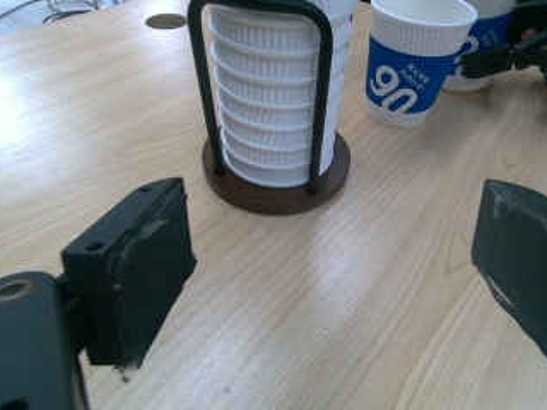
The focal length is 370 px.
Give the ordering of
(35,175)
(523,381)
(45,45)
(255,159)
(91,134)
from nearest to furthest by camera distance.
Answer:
(523,381) < (255,159) < (35,175) < (91,134) < (45,45)

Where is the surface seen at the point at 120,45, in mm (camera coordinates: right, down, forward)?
(-162, -171, 412)

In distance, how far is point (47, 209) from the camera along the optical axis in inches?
9.83

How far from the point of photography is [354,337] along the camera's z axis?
7.45 inches

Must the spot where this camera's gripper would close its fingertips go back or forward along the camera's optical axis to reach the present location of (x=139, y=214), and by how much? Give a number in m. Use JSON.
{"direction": "back", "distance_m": 0.027}

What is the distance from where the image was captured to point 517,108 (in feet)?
1.129

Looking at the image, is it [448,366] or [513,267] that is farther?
[448,366]

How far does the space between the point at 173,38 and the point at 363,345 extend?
38.8 centimetres

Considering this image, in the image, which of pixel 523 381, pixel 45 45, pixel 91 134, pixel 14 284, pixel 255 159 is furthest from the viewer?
pixel 45 45

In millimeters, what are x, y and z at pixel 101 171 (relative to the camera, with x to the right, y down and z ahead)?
(-121, -24, 275)

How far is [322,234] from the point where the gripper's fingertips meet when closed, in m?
0.127

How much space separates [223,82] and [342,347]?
0.514ft

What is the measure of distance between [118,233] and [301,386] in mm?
133

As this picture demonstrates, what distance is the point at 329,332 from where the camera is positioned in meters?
0.191

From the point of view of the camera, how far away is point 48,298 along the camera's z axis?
0.067 m

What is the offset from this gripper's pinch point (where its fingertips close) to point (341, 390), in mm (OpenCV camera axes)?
(11, 85, 62)

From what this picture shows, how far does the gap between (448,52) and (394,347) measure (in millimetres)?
210

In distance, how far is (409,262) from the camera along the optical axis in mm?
221

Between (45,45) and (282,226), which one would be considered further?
(45,45)

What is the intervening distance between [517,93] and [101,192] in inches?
15.68

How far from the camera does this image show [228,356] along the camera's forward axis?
0.184 metres

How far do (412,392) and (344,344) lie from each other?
39 mm

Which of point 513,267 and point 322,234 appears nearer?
point 513,267

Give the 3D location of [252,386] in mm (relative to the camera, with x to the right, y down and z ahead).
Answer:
(-10, 85, 174)

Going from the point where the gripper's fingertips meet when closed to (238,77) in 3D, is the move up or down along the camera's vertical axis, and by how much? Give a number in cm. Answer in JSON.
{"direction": "up", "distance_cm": 6.9}

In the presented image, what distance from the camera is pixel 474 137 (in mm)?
309

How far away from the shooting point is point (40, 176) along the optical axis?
10.67 inches
